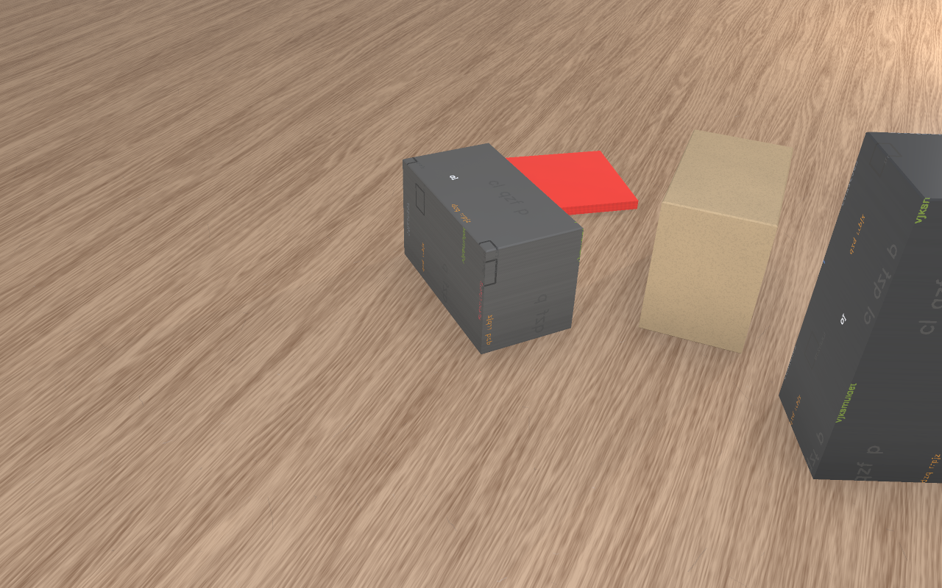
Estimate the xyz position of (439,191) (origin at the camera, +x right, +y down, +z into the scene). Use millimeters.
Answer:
(-20, -64, 529)

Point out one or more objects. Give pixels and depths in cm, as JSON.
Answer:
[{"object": "tile", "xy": [578, 181], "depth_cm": 69.0}]

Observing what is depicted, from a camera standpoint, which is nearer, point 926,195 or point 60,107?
point 926,195

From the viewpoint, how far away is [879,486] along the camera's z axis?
17.48 inches

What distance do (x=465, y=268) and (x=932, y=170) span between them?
0.252 metres

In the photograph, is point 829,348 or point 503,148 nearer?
point 829,348

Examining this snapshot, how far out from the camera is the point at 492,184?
0.539m

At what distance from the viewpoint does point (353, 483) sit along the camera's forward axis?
17.11 inches

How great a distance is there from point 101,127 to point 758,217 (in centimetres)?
58.1

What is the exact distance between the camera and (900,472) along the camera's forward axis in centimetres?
44.2

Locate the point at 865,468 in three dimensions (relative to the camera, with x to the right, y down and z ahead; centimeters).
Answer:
(20.6, 9.1, 44.0)

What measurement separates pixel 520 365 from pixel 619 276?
0.123 m

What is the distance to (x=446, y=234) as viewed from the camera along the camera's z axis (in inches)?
20.64

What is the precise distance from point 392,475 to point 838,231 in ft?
0.850

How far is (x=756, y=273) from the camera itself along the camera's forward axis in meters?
0.494

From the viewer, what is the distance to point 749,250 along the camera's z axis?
0.488 meters

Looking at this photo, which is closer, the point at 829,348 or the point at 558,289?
the point at 829,348

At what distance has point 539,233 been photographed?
1.615 ft
